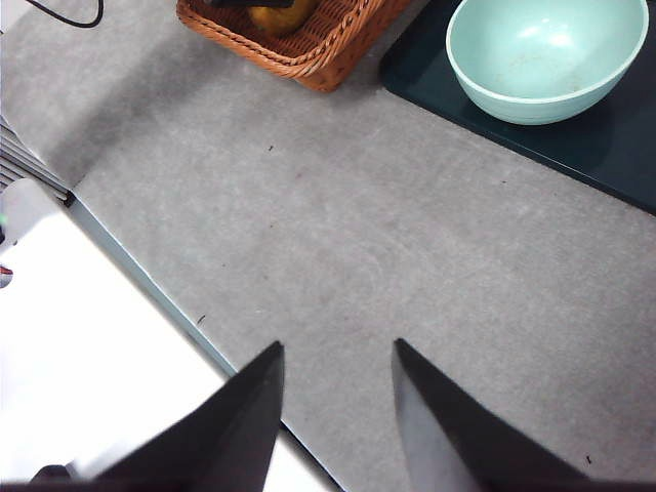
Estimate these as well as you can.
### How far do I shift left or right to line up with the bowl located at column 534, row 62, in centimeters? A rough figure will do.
Around 15 centimeters right.

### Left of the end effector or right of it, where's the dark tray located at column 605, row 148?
That's right.

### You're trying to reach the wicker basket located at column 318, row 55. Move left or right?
Left.

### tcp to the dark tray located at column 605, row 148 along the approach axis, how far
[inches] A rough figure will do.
About 8 inches.

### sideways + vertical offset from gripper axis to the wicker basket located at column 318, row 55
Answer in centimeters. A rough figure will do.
Go 1 centimeter left and 8 centimeters up.

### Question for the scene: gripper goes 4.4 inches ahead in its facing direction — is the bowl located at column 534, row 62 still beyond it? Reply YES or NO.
YES.

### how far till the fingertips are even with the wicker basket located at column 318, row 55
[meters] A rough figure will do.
Looks like 0.27 meters.

